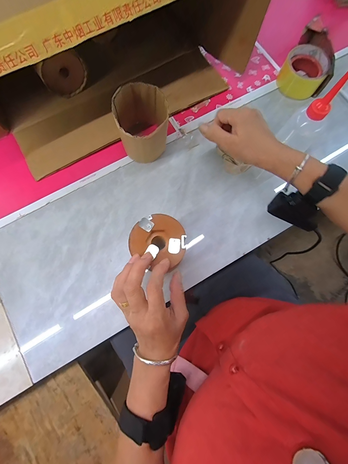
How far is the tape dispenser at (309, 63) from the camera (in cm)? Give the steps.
Edges: (326, 28), (283, 95)
Actual size ≈ 16.9 cm
Size in pixels = sqrt((326 - 283)^2 + (95 - 28)^2) = 80 px
Focal length ≈ 210 px
Distance = focal length * actual size / size in pixels = 210 * 16.9 / 80 = 44.4 cm
